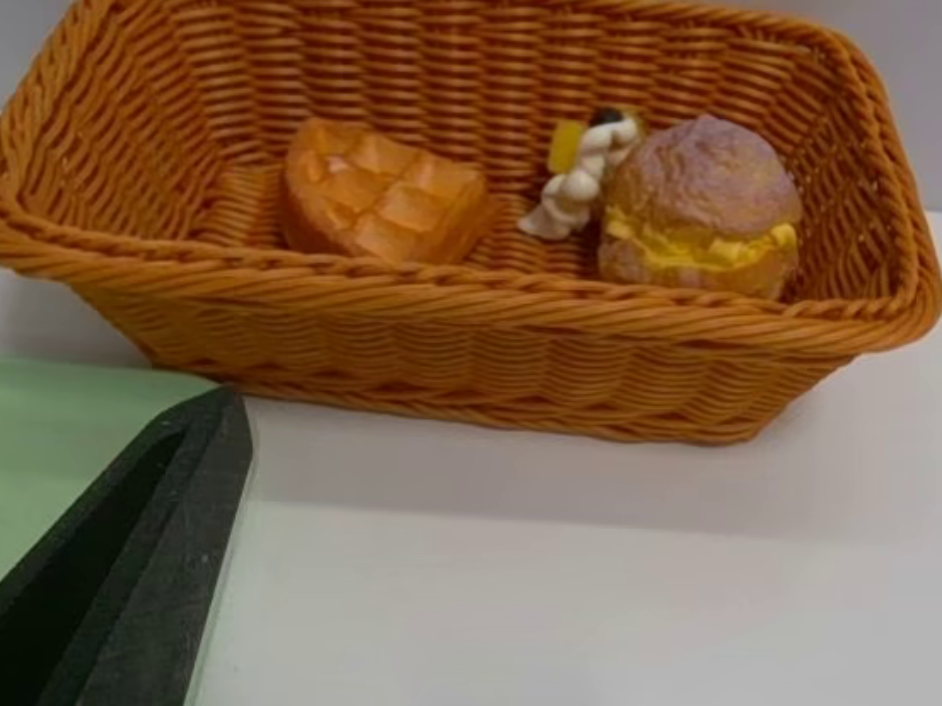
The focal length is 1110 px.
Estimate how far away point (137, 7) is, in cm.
41.8
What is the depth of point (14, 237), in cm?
30.9
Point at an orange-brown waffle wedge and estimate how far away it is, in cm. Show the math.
Position in the image: (383, 202)
Opposite edges: (284, 181), (483, 204)
Apparent size = √((483 - 284)² + (204 - 181)²) = 200 px
True size ≈ 7.3 cm
Distance = focal length · true size / apparent size = 1110 · 7.3 / 200 = 40.5 cm
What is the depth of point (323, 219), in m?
0.392
